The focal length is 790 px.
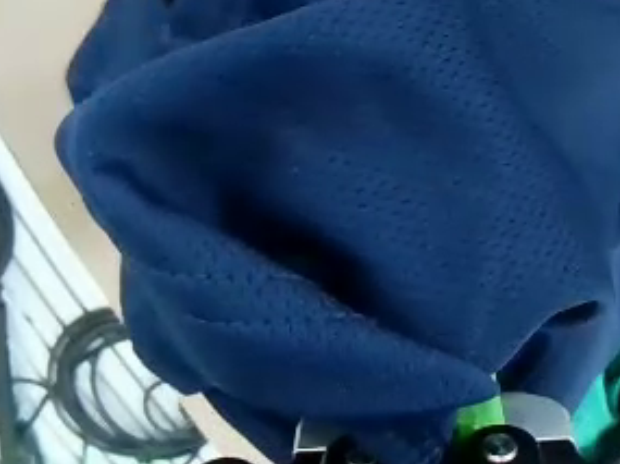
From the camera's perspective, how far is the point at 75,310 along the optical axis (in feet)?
2.520

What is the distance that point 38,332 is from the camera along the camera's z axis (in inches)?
30.37

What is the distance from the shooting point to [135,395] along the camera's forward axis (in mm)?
793

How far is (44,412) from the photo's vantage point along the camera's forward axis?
79.4 cm

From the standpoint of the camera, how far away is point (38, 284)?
758 mm

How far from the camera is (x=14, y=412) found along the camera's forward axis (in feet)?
2.532
